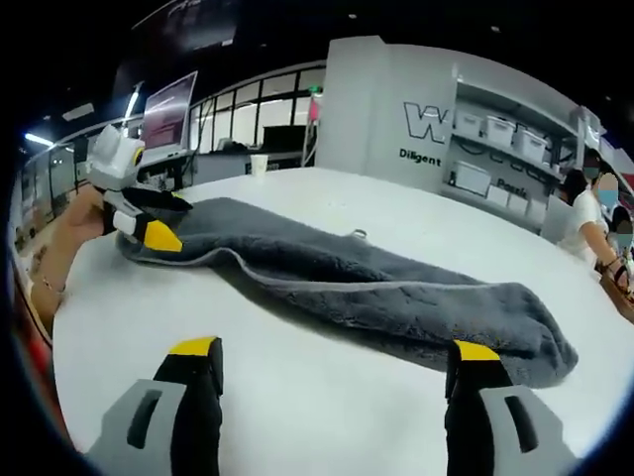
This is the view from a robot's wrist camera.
i need the depth for the glossy white round table at pixel (328, 386)
In cm, please. Digits only. -> 12.4
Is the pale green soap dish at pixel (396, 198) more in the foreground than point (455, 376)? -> Pale green soap dish not visible
Quick one: depth of point (382, 401) in cm? Digits only. -> 11.3
Find the thick grey plush towel and give the pixel. -> (396, 297)
how far away is point (264, 231) from the camera in this shot
In cm, please. Digits only. -> 31.7
